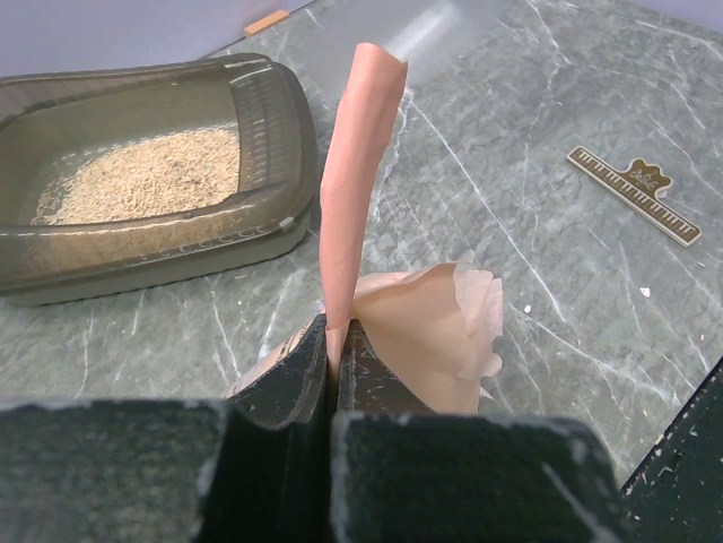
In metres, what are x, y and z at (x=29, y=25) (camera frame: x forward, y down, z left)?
(0.518, -0.294, 0.390)

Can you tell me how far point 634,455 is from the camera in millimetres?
322

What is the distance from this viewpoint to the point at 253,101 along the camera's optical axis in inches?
18.21

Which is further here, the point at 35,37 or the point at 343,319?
the point at 35,37

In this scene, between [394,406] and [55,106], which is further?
[55,106]

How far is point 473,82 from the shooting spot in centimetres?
56.9

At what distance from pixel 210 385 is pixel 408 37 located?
54.4cm

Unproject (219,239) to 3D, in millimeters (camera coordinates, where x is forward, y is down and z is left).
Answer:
(376, -30, 119)

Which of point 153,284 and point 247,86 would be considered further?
point 247,86

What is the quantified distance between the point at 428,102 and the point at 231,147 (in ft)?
0.82

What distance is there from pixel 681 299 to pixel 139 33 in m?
0.72

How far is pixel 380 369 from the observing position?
0.10 metres

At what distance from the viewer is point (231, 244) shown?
0.38 metres

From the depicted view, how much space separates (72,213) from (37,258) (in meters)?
0.15

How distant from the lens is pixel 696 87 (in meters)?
0.53

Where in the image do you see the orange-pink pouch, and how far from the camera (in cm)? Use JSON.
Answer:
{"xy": [420, 329], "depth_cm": 16.2}

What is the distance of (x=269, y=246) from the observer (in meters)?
0.41

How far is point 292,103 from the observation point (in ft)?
1.48
